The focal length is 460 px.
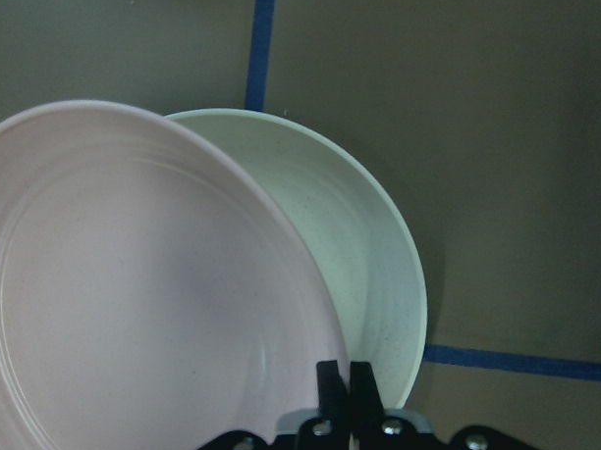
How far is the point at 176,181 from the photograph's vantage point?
0.17 m

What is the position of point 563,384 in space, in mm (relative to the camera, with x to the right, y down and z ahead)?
(143, 87, 244)

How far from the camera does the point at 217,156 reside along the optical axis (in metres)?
0.16

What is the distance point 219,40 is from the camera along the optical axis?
23.9 cm

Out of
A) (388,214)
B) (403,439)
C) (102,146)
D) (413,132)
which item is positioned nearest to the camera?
(403,439)

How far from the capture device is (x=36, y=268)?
18.6 centimetres

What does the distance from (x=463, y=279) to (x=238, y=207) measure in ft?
0.45

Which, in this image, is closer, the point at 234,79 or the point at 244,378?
the point at 244,378

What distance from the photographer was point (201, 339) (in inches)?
7.09

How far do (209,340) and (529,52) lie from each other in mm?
208

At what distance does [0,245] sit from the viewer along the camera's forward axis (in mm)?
186

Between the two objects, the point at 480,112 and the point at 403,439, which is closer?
the point at 403,439

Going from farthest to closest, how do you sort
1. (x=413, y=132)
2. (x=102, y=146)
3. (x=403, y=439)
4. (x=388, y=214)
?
1. (x=413, y=132)
2. (x=388, y=214)
3. (x=102, y=146)
4. (x=403, y=439)

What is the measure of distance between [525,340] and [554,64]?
5.71 inches

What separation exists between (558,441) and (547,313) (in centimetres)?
7.3

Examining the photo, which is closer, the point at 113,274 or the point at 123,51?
the point at 113,274

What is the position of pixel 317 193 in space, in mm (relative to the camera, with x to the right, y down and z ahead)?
(9, -16, 231)

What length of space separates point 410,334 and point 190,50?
0.18 metres

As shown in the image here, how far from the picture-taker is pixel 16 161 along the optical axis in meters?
0.17

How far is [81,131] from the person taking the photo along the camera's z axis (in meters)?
0.16

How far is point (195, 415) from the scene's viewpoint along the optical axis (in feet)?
0.61

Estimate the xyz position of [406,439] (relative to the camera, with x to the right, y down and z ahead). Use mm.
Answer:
(25, 51, 108)

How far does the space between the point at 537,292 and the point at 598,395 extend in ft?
0.22
